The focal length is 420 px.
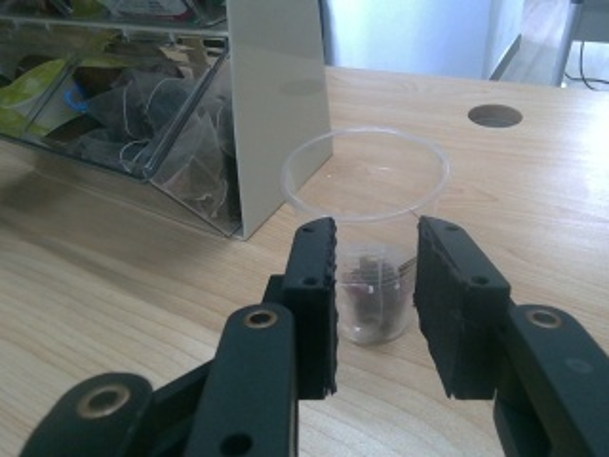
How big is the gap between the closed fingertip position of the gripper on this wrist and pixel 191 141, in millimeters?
158

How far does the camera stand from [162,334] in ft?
0.789

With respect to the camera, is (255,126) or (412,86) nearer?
(255,126)

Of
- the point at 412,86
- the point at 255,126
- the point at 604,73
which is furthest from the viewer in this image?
the point at 604,73

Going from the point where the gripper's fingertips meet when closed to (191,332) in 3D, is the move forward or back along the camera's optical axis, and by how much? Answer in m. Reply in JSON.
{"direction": "forward", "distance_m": 0.127}

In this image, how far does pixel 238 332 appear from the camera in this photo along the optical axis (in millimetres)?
68

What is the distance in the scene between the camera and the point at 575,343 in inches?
2.39

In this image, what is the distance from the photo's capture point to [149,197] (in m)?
0.336

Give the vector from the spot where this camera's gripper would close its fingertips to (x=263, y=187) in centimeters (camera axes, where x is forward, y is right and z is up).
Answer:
(18.0, -4.7, 3.5)

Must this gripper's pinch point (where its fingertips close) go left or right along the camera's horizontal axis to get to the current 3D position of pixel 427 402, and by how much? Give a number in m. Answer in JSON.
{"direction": "right", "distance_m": 0.037}

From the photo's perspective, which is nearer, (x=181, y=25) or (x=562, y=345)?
(x=562, y=345)

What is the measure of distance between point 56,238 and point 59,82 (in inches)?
4.43

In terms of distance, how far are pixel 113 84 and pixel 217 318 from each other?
0.199 meters

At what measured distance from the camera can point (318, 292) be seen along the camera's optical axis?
7.6 cm

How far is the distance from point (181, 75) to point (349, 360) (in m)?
0.247

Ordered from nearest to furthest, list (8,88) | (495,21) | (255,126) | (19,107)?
(255,126), (19,107), (8,88), (495,21)

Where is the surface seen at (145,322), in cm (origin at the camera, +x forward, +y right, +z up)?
(24.9, -9.1, -5.5)

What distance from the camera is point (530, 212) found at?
271mm

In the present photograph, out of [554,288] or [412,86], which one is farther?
[412,86]

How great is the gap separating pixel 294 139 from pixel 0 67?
10.48 inches

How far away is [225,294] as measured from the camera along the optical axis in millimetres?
256

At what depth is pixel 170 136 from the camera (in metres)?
0.223

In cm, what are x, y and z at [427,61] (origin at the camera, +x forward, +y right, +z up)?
(175.3, 53.6, 72.6)

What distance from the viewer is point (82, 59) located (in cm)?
31.6

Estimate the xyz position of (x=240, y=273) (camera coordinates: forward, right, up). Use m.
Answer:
(0.268, -0.040, -0.028)

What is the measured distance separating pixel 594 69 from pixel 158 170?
7.614 ft

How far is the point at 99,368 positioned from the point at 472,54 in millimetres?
1822
